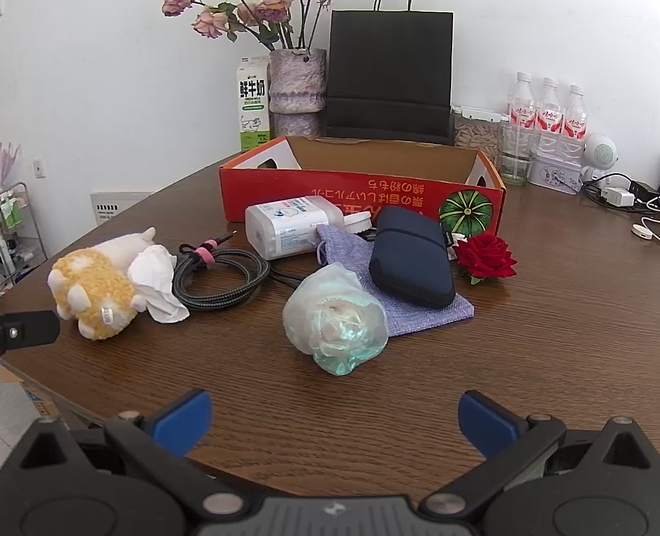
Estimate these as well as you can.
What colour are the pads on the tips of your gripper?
Blue
How far would I have to move to get from the plush toy at (94, 292) to the lilac woven cloth bag at (431, 314) in a straight line?
~258 millimetres
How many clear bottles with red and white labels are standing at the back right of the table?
Three
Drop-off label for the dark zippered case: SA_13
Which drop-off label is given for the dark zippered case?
The dark zippered case should go to SA_13.
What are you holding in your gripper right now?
Nothing, it's empty
